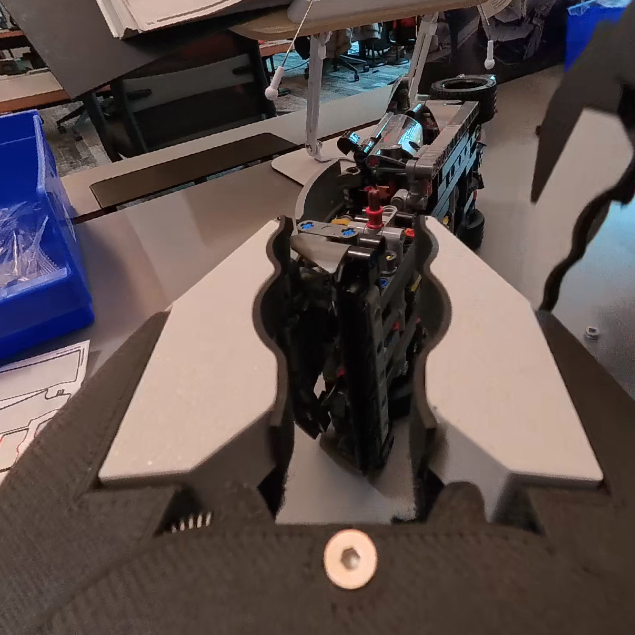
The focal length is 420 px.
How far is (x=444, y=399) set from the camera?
0.073 m

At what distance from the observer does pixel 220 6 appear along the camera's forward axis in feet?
0.988

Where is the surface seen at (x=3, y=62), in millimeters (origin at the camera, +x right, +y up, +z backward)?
(-2374, 1965, -3250)

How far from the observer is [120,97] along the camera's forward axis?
1140mm

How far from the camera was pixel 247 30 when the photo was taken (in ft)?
1.068

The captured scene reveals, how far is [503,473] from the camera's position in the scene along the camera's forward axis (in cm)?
6.3

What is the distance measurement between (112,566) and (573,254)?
17.3cm

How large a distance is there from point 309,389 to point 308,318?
3.7cm

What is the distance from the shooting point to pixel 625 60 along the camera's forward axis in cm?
13.3

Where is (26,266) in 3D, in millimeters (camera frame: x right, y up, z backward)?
(-212, 41, -333)

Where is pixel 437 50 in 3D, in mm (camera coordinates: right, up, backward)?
(197, 431, -619)

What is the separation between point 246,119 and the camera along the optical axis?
4.550 ft

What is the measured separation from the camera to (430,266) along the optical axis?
10.4cm

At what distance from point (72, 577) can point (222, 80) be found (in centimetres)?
148.1

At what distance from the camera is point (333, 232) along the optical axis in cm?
14.1
